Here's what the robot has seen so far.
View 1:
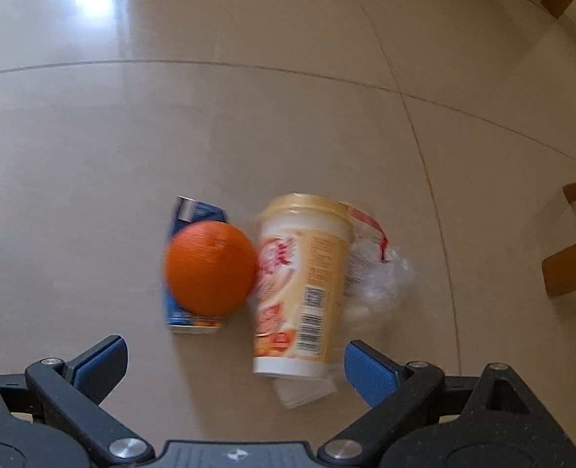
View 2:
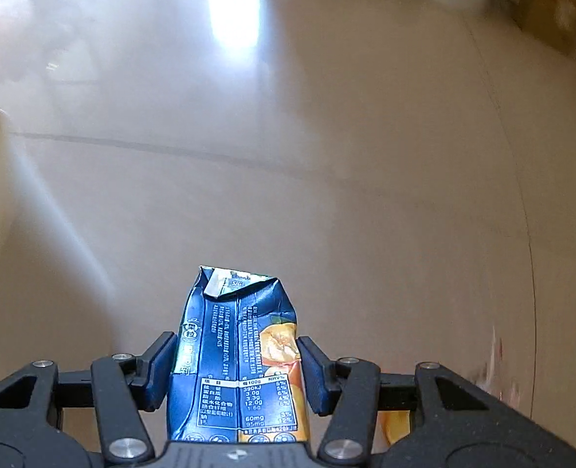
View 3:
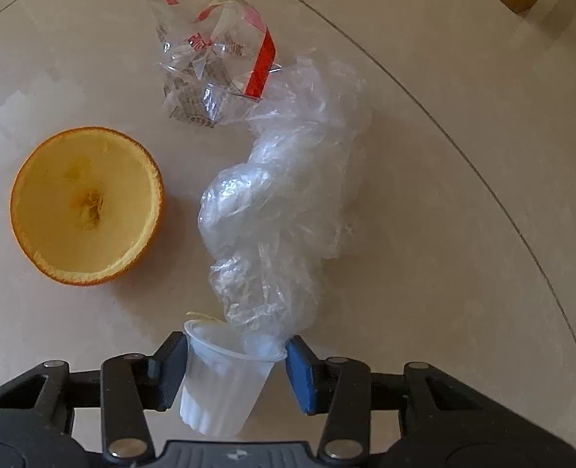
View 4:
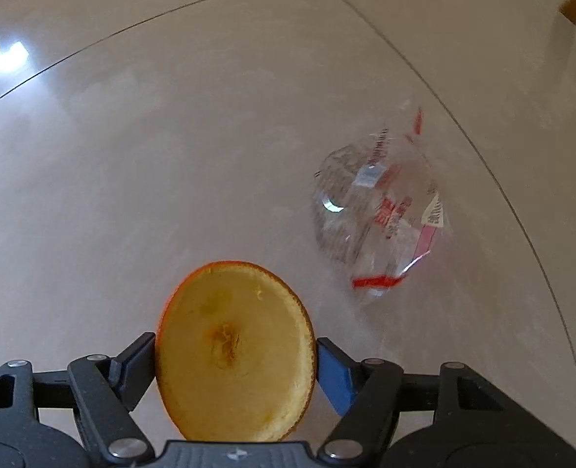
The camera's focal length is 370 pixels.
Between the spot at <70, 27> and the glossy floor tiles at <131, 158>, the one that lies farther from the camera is the spot at <70, 27>.
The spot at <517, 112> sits two hundred forty-seven millimetres from the camera.
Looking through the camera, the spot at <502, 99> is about two hundred fifty-one millimetres away.
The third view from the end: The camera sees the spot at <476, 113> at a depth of five hundred ninety-seven millimetres.
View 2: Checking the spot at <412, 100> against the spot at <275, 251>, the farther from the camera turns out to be the spot at <412, 100>.
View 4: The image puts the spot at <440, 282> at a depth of one hundred ninety-eight millimetres.
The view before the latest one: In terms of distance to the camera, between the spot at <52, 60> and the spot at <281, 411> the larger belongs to the spot at <52, 60>.
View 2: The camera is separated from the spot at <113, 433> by fifty-five millimetres.
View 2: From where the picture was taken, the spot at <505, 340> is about three hundred ninety-six millimetres away.
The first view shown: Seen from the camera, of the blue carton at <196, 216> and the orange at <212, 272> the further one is the blue carton.
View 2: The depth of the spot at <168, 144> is four hundred ninety-three millimetres.
